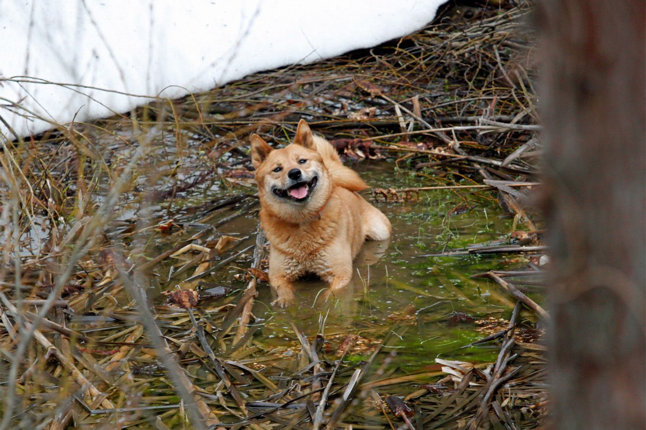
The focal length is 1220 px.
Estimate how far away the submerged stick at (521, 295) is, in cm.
735.4
